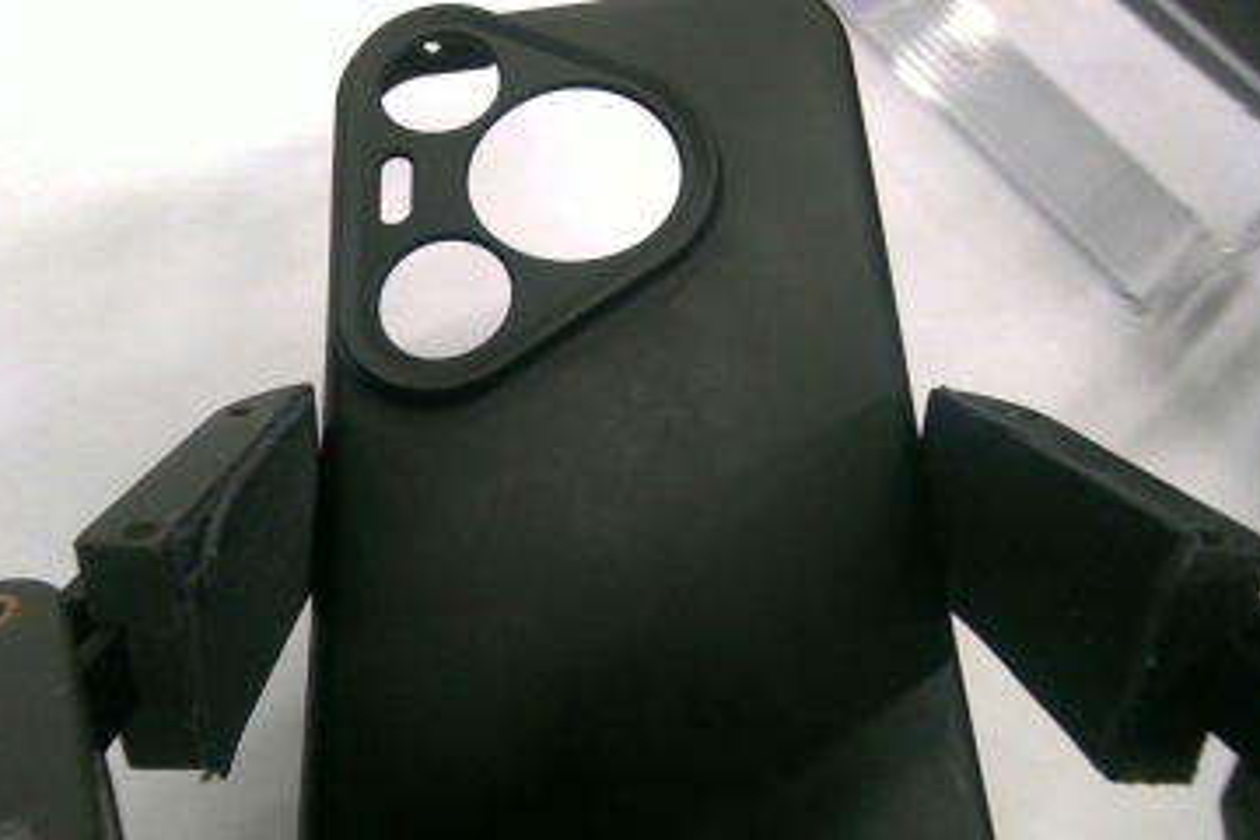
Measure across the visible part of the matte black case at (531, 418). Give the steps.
Actual size ≈ 7.1 cm
Edge pixels: (325, 417), (910, 420)
Size in the image = √((910 − 325)² + (420 − 417)²) = 585 px
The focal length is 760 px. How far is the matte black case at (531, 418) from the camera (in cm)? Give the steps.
Distance = focal length × actual size ÷ size in the image = 760 × 7.1 ÷ 585 = 9.2 cm
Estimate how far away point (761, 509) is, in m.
0.09
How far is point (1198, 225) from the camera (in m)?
0.33
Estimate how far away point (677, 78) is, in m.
0.10
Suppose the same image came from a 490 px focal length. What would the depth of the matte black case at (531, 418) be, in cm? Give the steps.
Distance = focal length × actual size ÷ size in the image = 490 × 7.1 ÷ 585 = 5.9 cm
